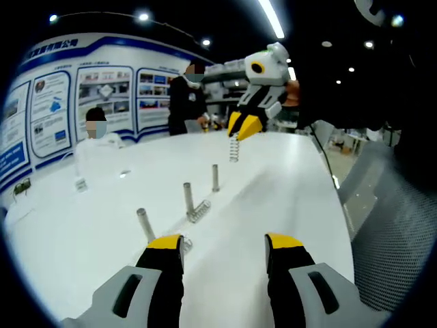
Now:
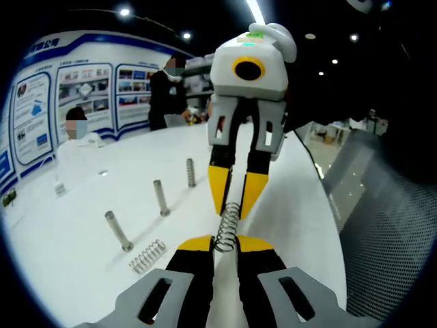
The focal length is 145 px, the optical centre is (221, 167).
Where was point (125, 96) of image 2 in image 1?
[146, 100]
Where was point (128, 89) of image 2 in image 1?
[149, 93]
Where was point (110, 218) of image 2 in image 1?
[141, 214]
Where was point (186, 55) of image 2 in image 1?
[206, 61]
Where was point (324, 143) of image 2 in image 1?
[341, 153]
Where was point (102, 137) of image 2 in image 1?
[122, 137]
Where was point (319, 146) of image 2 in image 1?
[336, 156]
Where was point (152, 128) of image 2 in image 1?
[172, 133]
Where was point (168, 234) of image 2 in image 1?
[194, 232]
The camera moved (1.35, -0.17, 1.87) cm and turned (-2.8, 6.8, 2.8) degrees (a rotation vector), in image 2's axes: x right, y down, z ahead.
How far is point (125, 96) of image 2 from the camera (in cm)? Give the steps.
Match in image 1: (146, 100)
Lens distortion: too large to triangulate
Depth by eye ≈ 169.2 cm
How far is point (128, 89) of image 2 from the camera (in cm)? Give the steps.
Match in image 1: (149, 93)
Lens distortion: too large to triangulate
Depth by eye ≈ 169.6 cm
